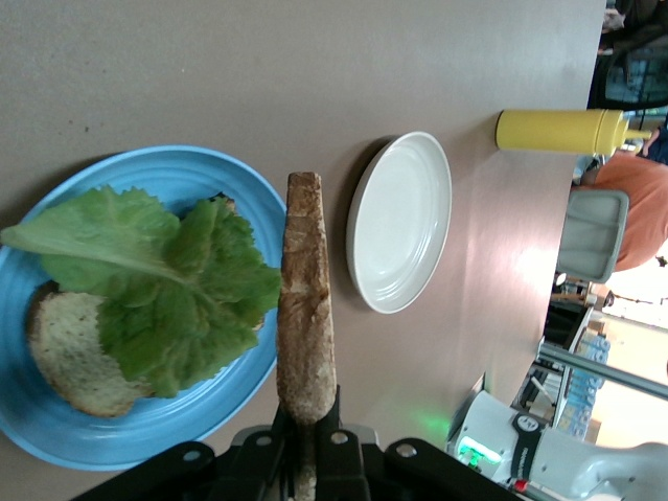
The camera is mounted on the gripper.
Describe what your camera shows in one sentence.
A black gripper holds a slice of bread above a table, near a blue plate of bread and lettuce, an empty white plate and a yellow squeeze bottle, with a robot arm and a person in orange in the background.
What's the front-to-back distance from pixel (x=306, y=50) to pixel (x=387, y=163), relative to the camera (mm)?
106 millimetres
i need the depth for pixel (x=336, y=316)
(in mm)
426 millimetres
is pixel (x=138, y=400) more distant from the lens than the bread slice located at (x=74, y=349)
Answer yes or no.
Yes
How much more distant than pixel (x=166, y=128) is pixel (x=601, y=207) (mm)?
1645 millimetres
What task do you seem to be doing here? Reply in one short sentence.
I seem to be making a sandwich.
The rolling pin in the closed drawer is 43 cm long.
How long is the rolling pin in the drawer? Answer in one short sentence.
The rolling pin is 43 cm long.
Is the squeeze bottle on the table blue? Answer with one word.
No
